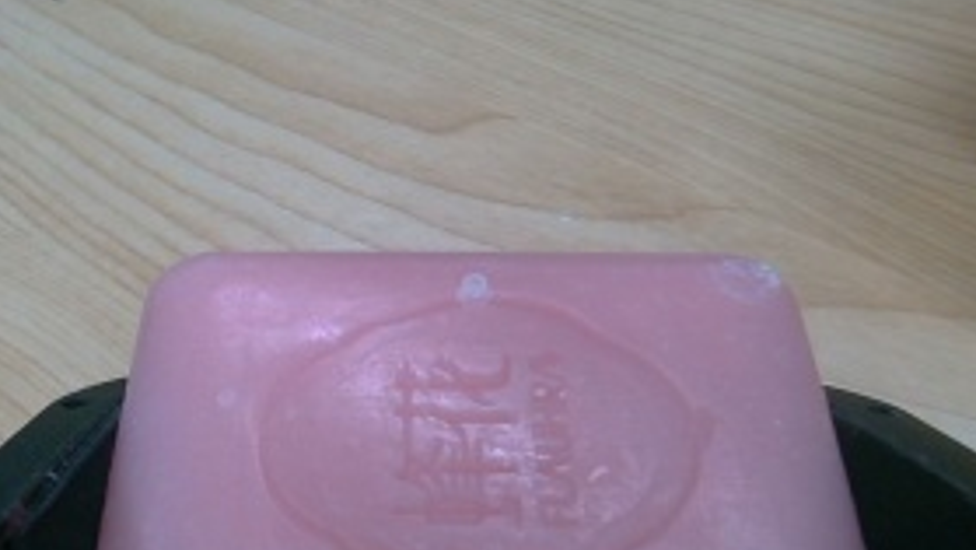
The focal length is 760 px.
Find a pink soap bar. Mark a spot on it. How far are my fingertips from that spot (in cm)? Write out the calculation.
Where the fingertips would meet: pixel (461, 436), depth ~ 11.2 cm
Pink soap bar: pixel (481, 516), depth ~ 6.9 cm
Forward = object depth - fingertip depth = 6.9 - 11.2 = -4.3 cm
Right of the fingertips ~ -0.2 cm
Down from the fingertips ~ 0.5 cm
Distance = sqrt(forward**2 + right**2 + down**2) = sqrt((-4.3)**2 + (-0.2)**2 + 0.5**2) = 4.3 cm
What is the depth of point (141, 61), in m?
0.198
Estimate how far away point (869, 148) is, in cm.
15.9
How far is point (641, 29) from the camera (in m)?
0.184
